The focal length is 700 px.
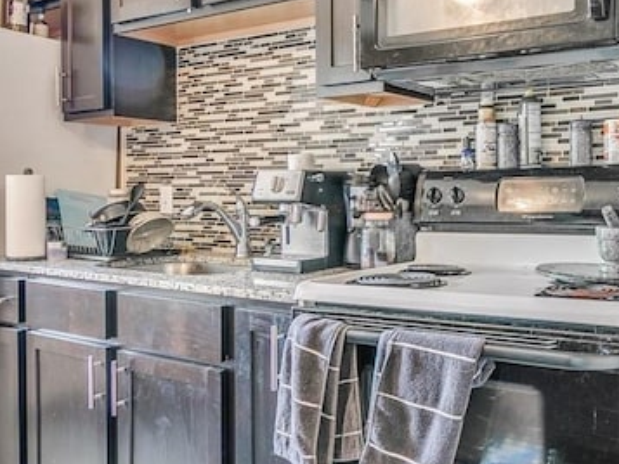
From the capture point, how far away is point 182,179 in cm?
293

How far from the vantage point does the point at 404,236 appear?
2067 millimetres

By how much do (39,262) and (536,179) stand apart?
1.70m

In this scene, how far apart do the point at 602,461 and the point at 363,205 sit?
3.46 ft

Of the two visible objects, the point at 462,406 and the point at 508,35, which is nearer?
the point at 462,406

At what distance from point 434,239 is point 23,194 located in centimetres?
150

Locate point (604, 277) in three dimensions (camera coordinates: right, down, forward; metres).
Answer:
(0.66, 0.10, 1.50)

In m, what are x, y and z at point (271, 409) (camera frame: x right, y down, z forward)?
(-0.09, 0.44, 1.75)

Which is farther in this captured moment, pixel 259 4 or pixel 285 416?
pixel 259 4

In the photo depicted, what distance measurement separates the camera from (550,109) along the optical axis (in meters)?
1.94

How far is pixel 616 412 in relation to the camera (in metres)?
1.22

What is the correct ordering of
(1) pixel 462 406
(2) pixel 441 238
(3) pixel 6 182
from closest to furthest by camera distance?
(1) pixel 462 406 → (2) pixel 441 238 → (3) pixel 6 182

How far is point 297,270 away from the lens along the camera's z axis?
2.01 metres

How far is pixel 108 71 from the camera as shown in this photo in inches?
106

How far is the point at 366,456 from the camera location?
1451 millimetres

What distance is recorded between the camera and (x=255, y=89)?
2.65 meters

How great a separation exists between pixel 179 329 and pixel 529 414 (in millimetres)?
986

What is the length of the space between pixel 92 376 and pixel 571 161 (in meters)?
1.54

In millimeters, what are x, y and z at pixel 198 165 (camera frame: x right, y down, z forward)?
(-443, -272, 2873)

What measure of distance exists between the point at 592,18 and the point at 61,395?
1.90 meters

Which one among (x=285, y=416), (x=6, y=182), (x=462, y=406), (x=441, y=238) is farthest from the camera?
(x=6, y=182)

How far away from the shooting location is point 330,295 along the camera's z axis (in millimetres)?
1587

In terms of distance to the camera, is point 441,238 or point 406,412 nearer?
point 406,412
